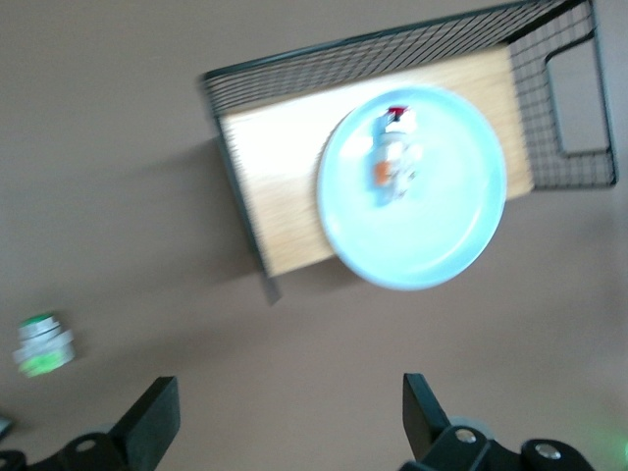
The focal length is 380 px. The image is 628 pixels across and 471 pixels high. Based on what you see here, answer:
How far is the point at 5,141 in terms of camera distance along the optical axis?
429mm

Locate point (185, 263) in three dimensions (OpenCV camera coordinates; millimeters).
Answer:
(-168, 31, 488)

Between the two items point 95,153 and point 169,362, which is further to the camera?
point 169,362

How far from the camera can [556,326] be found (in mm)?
626

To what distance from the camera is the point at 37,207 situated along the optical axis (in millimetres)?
444

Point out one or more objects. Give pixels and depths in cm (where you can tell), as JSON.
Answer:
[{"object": "plate", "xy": [446, 222], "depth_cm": 38.1}, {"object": "clear bottle", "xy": [391, 158]}, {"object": "green button", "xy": [42, 345], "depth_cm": 43.8}, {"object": "tray", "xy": [280, 166], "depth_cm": 34.4}]

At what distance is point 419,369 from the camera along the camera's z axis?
581 mm

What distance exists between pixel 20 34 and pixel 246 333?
0.436 meters

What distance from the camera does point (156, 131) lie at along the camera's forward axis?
0.462m

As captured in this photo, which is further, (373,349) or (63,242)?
(373,349)

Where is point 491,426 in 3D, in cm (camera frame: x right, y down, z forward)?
(28.7, 30.8, 62.3)

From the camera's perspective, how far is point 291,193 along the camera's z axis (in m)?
0.349

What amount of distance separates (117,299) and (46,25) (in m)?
0.325

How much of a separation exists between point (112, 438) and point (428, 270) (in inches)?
12.20

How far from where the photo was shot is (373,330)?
0.556 meters

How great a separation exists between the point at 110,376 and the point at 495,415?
1.924ft

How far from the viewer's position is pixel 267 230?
1.143ft
